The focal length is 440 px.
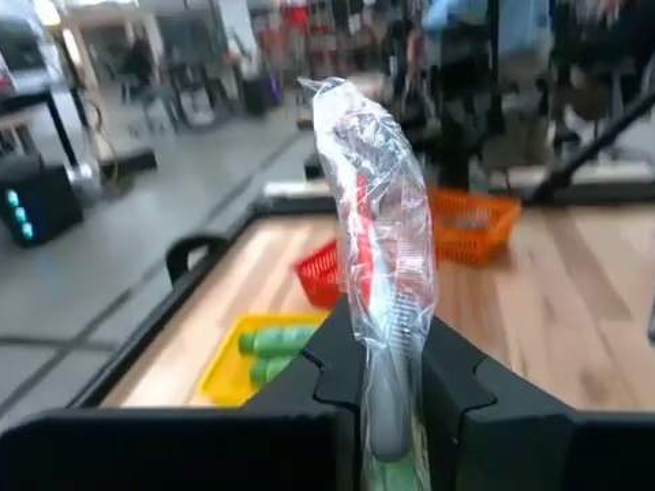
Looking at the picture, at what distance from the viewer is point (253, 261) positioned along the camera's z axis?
75.5cm

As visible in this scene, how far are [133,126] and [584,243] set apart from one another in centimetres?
529.9

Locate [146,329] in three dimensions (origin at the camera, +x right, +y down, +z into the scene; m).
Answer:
(-0.234, 0.109, 0.576)

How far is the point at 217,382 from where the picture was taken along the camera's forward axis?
1.374 feet

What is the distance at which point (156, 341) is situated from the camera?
22.92 inches

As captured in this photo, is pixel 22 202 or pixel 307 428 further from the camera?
pixel 22 202

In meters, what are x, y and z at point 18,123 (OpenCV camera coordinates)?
(-2.521, -0.997, 3.646)

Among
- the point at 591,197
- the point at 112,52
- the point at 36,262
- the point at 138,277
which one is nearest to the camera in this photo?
the point at 591,197

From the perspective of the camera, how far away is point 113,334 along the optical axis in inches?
88.34

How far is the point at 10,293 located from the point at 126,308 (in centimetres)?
99.8

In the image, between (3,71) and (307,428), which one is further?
(3,71)

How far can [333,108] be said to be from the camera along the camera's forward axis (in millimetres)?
145

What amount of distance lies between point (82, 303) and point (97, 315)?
0.230 metres

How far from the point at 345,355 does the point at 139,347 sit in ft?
1.790

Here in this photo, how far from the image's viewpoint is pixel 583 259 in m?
0.599

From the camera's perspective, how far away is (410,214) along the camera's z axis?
11.2 cm

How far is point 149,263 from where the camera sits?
290.1cm

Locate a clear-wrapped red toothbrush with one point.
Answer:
[375, 233]
